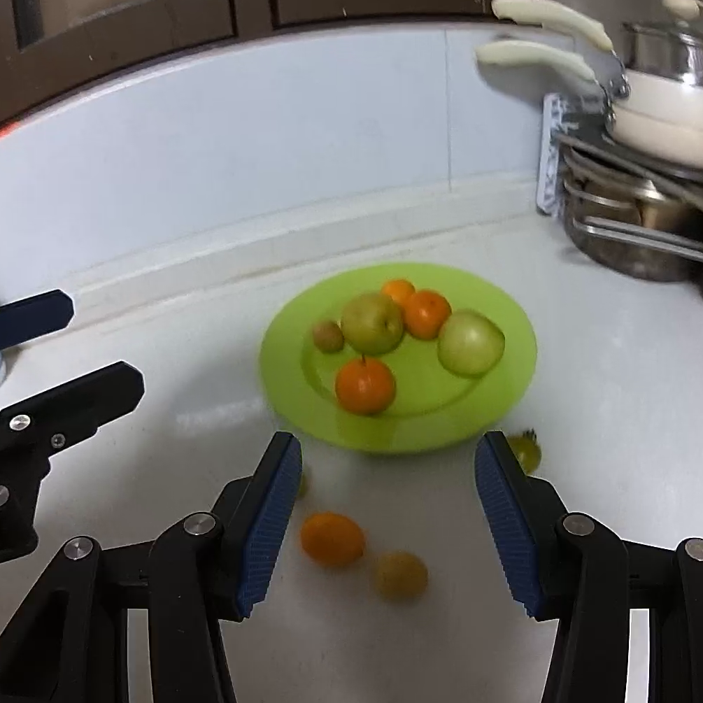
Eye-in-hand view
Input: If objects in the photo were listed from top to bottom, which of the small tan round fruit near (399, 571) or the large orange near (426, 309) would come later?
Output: the small tan round fruit
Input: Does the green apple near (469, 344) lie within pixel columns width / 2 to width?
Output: yes
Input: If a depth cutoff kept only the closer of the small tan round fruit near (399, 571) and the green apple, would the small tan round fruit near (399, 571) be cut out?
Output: no
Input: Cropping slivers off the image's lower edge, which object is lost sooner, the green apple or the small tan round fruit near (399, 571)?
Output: the small tan round fruit
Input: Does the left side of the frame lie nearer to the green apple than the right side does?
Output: no
